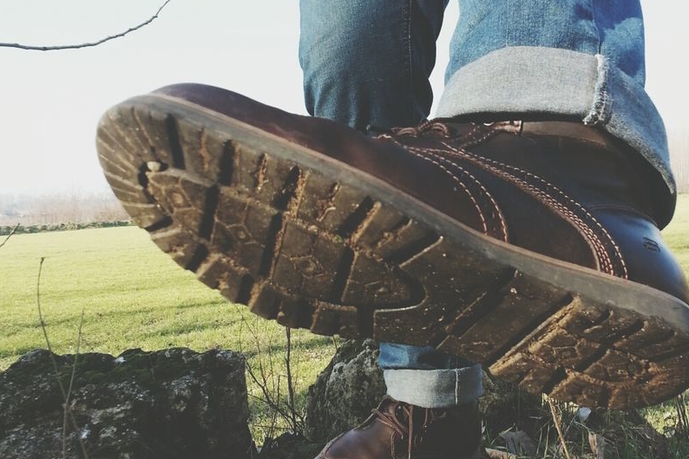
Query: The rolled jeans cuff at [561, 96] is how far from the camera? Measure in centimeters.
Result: 68.5 cm
